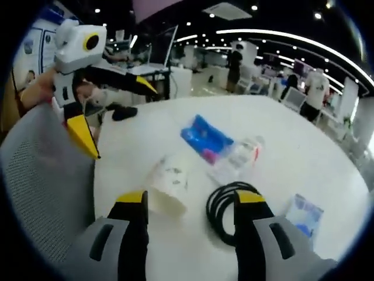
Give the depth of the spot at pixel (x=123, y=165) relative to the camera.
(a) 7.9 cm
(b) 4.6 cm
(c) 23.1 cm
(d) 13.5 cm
(c) 23.1 cm
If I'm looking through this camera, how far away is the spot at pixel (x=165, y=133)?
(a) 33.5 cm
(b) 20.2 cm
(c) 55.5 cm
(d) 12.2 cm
(a) 33.5 cm
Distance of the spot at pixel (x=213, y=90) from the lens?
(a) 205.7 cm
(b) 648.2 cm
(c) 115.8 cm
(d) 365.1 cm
(d) 365.1 cm
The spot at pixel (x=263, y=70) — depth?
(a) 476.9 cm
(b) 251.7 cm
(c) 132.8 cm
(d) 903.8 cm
(b) 251.7 cm
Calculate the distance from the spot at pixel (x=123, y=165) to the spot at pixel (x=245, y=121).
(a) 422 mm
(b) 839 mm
(a) 422 mm
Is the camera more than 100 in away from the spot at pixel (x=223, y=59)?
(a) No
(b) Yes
(b) Yes
